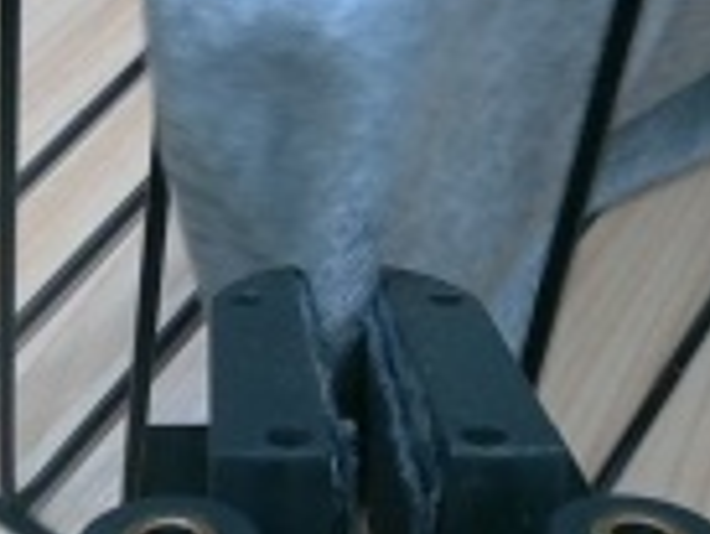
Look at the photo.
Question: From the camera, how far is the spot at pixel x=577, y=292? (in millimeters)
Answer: The camera is 241 millimeters from the spot at pixel x=577, y=292.

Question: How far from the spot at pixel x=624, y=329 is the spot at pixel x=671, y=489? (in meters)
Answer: I'd say 0.037 meters.

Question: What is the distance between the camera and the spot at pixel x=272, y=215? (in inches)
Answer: Its depth is about 5.0 inches.

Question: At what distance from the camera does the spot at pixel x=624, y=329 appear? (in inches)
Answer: Looks like 9.3 inches.

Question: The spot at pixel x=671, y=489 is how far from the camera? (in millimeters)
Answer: The camera is 211 millimeters from the spot at pixel x=671, y=489.

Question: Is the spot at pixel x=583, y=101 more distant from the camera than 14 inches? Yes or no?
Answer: No.

